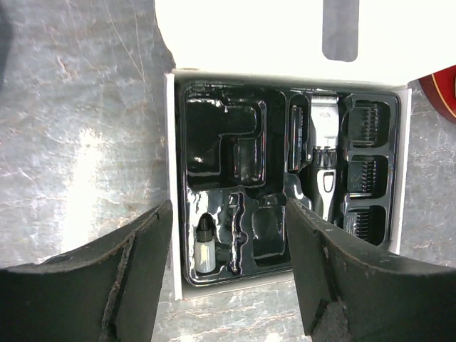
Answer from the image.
Prompt: Suppose the picture is rotated 360 degrees. Which side of the gripper would the hair clipper at <320, 182> then be on, left or right?
Response: Right

Prompt: Which way should a virtual pan shift the view, right or left, so that the hair clipper at <320, 182> drifts toward the centre?
Response: Right

